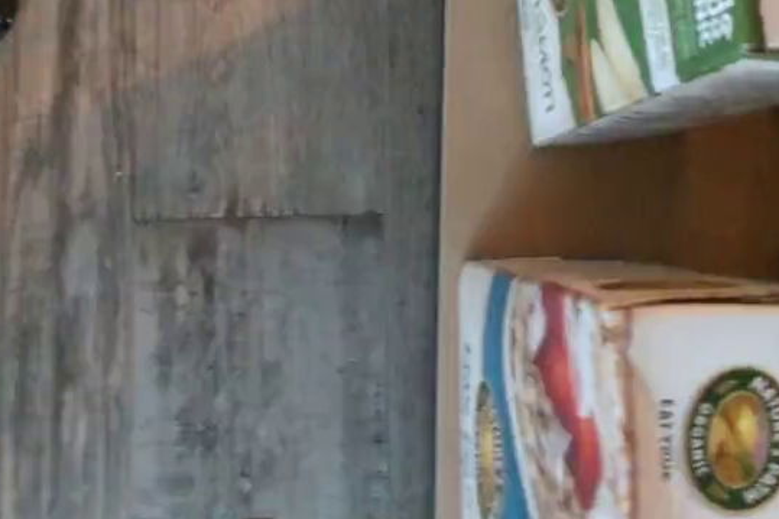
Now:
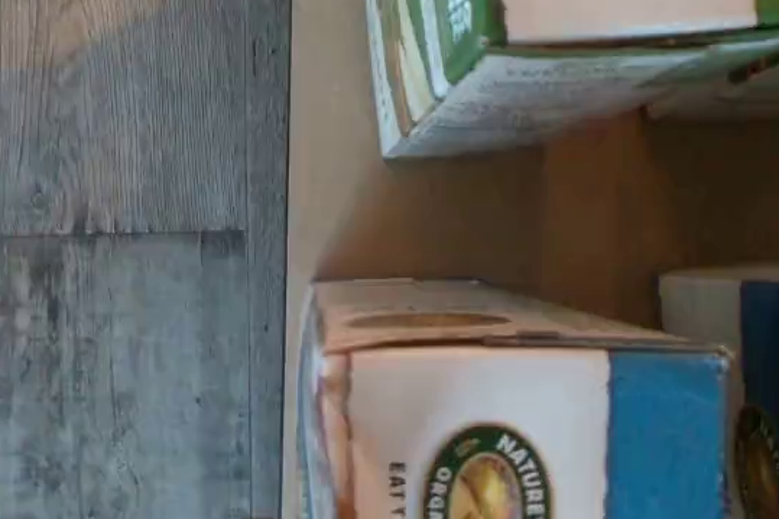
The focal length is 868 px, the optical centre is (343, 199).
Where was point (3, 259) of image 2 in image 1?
[163, 240]
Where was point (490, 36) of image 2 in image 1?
[751, 43]
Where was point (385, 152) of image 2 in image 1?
[537, 140]
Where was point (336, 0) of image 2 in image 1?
[487, 0]
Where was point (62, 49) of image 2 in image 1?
[215, 47]
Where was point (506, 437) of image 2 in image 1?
[759, 378]
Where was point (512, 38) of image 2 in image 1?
[770, 45]
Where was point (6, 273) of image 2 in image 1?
[166, 254]
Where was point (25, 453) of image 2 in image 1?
[183, 417]
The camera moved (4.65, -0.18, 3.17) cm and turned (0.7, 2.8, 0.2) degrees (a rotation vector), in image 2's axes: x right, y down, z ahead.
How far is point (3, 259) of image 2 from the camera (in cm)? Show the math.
Match in image 1: (163, 240)
Lens distortion: small
Corrected for the turn = (163, 240) rotated by (-0.7, -2.8, -0.2) degrees = (118, 252)
Parallax in x = 118 - 3 = 115 px
Pixels from centre = 118 - 343 = -225 px
Depth = (focal length · move right - pixels from centre · move ahead) / parallax = (868 · 4.65 - (-225) · 3.17) / 115 = (4036.2 - (-713.25)) / 115 = 4749.45 / 115 = 41.3 cm
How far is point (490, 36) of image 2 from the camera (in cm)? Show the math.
Match in image 1: (751, 43)
Lens distortion: small
Corrected for the turn = (751, 43) rotated by (-0.7, -2.8, -0.2) degrees = (699, 56)
Parallax in x = 699 - 490 = 209 px
Pixels from centre = 699 - 343 = 356 px
Depth = (focal length · move right - pixels from centre · move ahead) / parallax = (868 · 4.65 - 356 · 3.17) / 209 = (4036.2 - 1128.52) / 209 = 2907.68 / 209 = 13.9 cm
